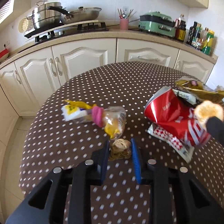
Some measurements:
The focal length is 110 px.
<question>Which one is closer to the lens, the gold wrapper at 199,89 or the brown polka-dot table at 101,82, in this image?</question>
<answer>the gold wrapper</answer>
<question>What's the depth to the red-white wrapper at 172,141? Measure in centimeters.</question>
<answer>13.1 cm</answer>
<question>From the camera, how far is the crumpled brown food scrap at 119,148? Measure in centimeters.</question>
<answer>11.1 cm</answer>
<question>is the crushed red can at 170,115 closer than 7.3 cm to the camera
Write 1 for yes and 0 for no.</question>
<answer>0</answer>
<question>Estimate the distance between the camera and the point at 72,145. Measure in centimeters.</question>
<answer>13.6 cm</answer>
